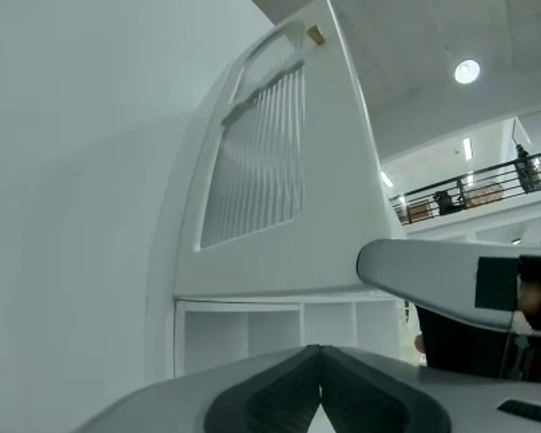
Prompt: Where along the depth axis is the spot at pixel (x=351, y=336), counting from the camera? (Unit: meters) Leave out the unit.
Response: 0.887

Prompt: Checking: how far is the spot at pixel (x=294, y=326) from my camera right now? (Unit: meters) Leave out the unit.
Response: 0.423

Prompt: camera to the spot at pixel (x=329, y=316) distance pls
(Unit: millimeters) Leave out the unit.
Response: 842

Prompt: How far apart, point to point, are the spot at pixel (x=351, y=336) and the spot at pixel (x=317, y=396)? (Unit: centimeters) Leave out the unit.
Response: 104.6

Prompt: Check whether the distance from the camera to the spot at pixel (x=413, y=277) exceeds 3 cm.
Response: yes

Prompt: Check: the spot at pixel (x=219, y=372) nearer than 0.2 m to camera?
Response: yes

